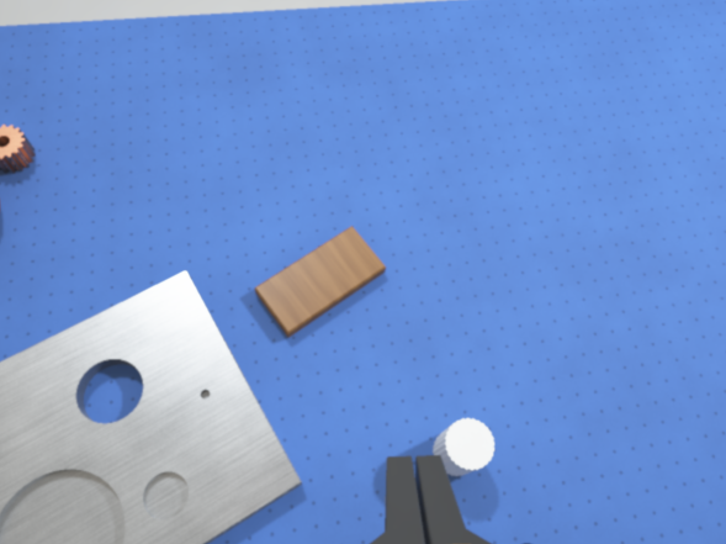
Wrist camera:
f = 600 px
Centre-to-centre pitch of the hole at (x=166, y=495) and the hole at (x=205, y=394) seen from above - 45 mm
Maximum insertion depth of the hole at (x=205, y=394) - 4 mm
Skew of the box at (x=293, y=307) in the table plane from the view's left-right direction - 37°
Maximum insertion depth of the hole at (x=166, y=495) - 3 mm
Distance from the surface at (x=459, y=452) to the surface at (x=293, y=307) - 104 mm
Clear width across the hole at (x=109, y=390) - 29 mm
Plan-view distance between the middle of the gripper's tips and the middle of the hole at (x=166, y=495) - 90 mm
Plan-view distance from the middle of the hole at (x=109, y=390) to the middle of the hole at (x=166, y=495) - 54 mm
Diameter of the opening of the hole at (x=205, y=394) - 4 mm
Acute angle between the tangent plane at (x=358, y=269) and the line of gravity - 90°
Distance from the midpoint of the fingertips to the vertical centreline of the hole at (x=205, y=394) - 91 mm
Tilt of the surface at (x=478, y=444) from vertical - 90°
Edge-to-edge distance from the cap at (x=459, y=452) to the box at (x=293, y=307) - 81 mm
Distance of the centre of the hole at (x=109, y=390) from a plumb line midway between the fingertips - 130 mm
